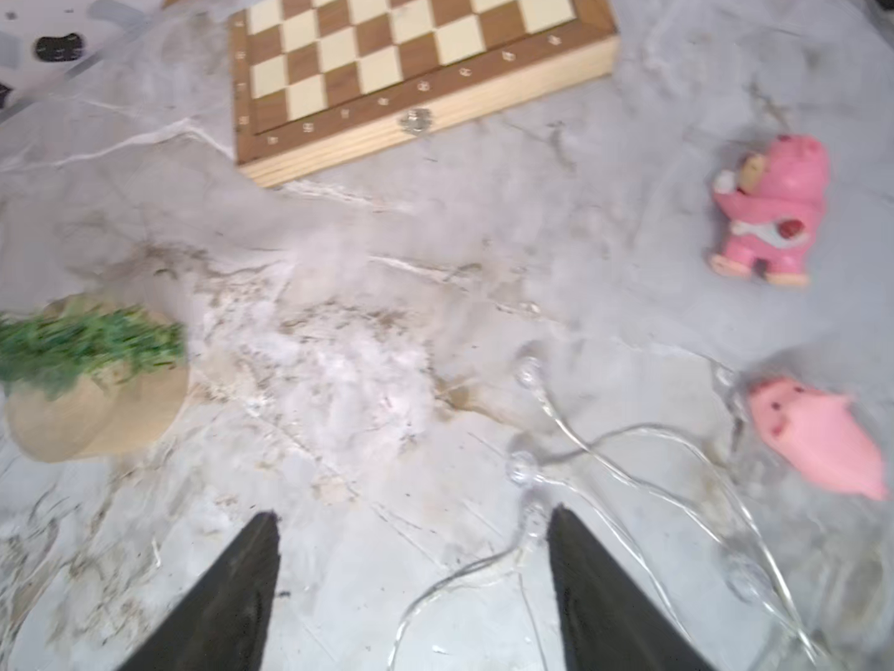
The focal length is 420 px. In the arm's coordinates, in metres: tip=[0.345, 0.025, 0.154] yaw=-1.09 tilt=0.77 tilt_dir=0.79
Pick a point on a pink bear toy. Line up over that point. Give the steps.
Pink bear toy: at (769, 199)
Where the gripper would land: (489, 467)
Gap right in the picture ≈ 0.135 m
Gap up in the picture ≈ 0.116 m
Picture right, in the arm's axes = (cos(yaw), sin(yaw)) = (cos(-1.09), sin(-1.09)) = (0.462, -0.887)
Picture up, in the arm's axes = (-sin(yaw), cos(yaw)) = (0.887, 0.462)
Move = gap right × picture right + gap up × picture up = 0.135 × (0.462, -0.887) + 0.116 × (0.887, 0.462) = (0.165, -0.066) m
Target = tip + move = (0.345, 0.025) + (0.165, -0.066) = (0.510, -0.041) m
Distance to move = √(0.165² + (-0.066)²) = 0.178 m
Lined up to begin with (within 0.02 m)? 0.178 ≥ 0.02, so no
